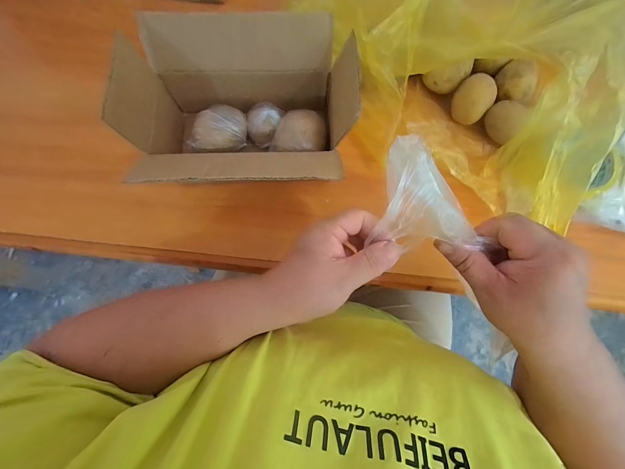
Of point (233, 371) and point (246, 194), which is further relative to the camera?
point (246, 194)

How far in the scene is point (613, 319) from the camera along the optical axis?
3.433 ft

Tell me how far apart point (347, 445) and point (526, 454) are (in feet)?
0.40

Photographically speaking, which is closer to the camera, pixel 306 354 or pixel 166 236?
pixel 306 354

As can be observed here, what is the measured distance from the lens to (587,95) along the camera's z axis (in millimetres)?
209

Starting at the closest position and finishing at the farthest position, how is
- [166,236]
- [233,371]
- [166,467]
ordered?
[166,467] < [233,371] < [166,236]

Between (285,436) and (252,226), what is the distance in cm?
23.4

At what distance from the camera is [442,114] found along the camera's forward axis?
0.37 m

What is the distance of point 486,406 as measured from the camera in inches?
7.91

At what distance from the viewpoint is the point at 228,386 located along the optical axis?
0.597 feet

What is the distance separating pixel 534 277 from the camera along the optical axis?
17.7cm

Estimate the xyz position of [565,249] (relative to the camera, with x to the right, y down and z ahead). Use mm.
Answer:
(161, 9, 172)

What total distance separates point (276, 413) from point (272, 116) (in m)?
0.31

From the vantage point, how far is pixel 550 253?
17.3cm

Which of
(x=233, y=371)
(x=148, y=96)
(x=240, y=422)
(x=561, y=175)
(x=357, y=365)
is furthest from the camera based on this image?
(x=148, y=96)

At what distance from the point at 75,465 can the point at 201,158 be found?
235 millimetres

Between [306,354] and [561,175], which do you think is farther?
[561,175]

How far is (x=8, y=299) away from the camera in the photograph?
3.616 ft

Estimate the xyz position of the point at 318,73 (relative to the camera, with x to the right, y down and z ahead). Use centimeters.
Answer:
(0.7, -19.7, 33.1)

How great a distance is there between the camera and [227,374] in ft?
0.63

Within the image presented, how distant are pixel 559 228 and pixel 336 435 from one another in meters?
0.27

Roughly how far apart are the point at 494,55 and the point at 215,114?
288 millimetres

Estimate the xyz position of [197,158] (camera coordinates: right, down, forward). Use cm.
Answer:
(-11.5, -7.6, 27.2)
